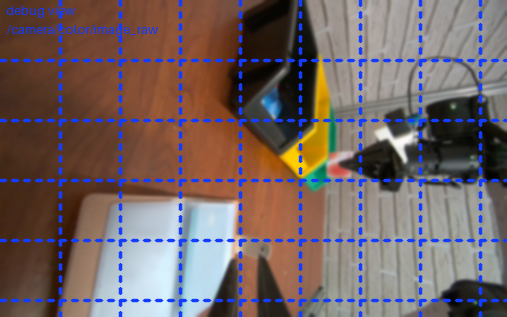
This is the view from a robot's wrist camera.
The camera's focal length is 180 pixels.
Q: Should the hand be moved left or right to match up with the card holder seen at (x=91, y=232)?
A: left
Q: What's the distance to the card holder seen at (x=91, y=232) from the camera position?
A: 4.3 inches
